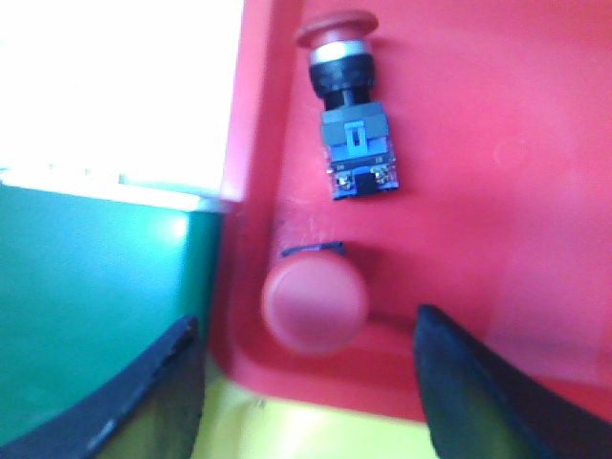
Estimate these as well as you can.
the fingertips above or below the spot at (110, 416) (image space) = above
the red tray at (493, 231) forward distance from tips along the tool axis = 12 centimeters
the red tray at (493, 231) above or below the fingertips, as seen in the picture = above
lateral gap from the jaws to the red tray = right: 9 centimeters
